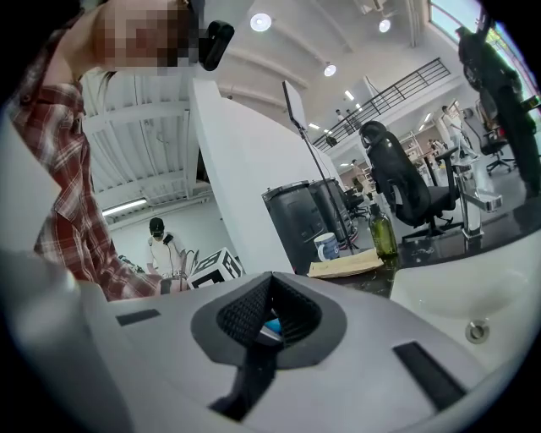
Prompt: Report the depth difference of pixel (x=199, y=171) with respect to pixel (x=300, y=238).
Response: 168 cm

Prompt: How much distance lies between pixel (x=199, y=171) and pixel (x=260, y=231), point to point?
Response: 289 cm

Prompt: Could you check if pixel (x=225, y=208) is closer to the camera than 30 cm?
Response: no

